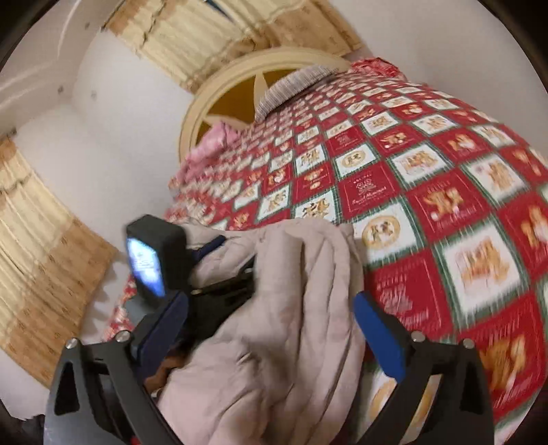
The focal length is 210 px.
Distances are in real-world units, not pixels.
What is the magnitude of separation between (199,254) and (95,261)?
1.477 metres

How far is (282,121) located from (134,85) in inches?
64.13

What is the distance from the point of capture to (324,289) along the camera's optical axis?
0.193m

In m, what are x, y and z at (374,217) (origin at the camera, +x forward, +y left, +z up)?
(0.267, -0.146, 0.026)

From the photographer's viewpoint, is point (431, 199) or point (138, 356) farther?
point (431, 199)

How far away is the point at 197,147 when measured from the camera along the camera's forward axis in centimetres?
140.4

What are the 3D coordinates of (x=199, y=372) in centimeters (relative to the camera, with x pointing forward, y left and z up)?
(14.5, 5.9, -11.5)

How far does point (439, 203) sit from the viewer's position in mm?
204

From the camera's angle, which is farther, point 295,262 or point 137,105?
point 137,105

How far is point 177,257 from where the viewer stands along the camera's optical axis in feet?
0.578

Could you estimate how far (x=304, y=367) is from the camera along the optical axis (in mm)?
156

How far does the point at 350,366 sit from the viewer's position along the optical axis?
0.144 meters

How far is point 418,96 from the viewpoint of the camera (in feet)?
1.238

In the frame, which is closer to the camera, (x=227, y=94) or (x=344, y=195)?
(x=344, y=195)

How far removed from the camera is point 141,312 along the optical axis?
202mm

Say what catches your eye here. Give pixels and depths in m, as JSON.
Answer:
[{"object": "jacket", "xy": [291, 308], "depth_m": 0.186}]

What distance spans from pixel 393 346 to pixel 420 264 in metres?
0.159

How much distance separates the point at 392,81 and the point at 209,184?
92.9 cm
